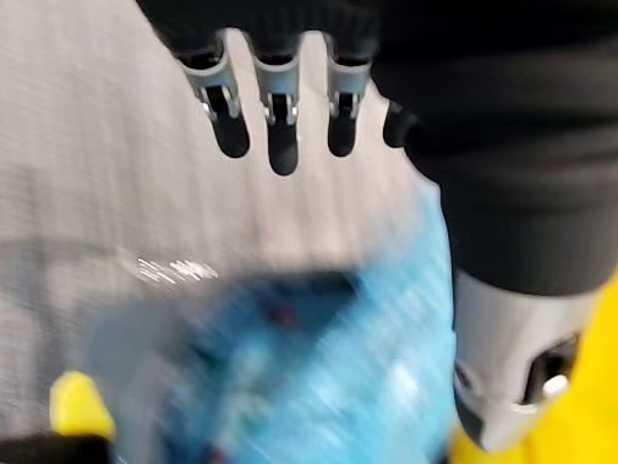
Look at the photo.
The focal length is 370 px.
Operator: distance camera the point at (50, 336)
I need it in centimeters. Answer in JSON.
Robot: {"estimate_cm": 43}
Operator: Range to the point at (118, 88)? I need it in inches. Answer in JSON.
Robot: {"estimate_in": 20}
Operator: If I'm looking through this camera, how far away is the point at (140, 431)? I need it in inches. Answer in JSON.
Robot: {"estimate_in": 6}
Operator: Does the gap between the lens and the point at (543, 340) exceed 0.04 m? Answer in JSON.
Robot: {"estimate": true}
